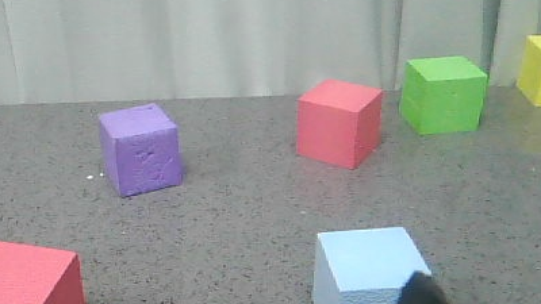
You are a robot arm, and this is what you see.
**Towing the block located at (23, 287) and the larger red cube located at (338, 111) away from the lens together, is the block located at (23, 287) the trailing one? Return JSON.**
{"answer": "yes"}

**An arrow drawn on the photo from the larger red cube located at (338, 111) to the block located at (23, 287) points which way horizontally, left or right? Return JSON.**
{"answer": "left"}

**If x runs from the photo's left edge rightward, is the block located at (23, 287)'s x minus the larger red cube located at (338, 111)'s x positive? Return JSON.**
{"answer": "no"}

